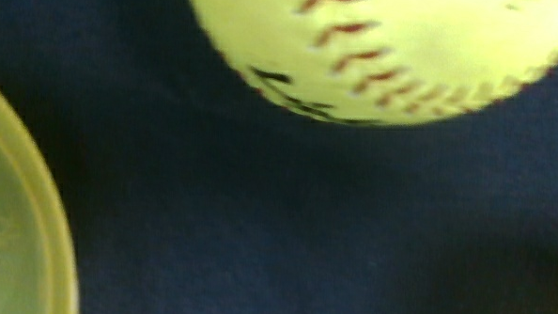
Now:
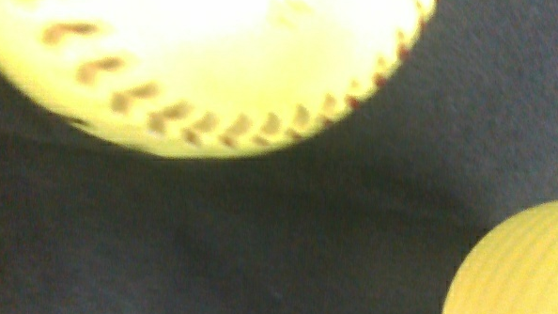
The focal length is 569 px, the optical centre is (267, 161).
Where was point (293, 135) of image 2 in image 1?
[465, 109]
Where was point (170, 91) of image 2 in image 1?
[393, 58]
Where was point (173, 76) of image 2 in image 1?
[401, 45]
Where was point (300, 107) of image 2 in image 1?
[483, 84]
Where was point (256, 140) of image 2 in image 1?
[434, 109]
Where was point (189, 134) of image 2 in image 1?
[383, 98]
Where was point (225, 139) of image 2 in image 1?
[411, 105]
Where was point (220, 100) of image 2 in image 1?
[429, 70]
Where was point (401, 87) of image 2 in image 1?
hidden
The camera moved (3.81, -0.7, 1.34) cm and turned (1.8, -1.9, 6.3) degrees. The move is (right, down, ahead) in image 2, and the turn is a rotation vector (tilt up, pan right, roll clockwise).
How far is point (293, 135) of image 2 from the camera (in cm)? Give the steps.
Same point in image 1: (465, 109)
Lens distortion: small
With the camera's turn undone = (465, 109) rotated by (-1.8, 1.9, -6.3) degrees = (480, 104)
Disparity in x = 480 − 293 = 187 px
Pixels from centre = 480 − 267 = 213 px
Depth = (focal length × move right − pixels from centre × move ahead) ÷ disparity = (569 × 3.81 − 213 × 1.34) ÷ 187 = (2167.89 − 285.42) ÷ 187 = 1882.47 ÷ 187 = 10.1 cm
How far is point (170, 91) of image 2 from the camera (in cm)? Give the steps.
Same point in image 1: (393, 58)
Lens distortion: small
With the camera's turn undone = (393, 58) rotated by (-1.8, 1.9, -6.3) degrees = (401, 61)
Disparity in x = 401 − 170 = 231 px
Pixels from centre = 401 − 267 = 134 px
Depth = (focal length × move right − pixels from centre × move ahead) ÷ disparity = (569 × 3.81 − 134 × 1.34) ÷ 231 = (2167.89 − 179.56) ÷ 231 = 1988.33 ÷ 231 = 8.6 cm
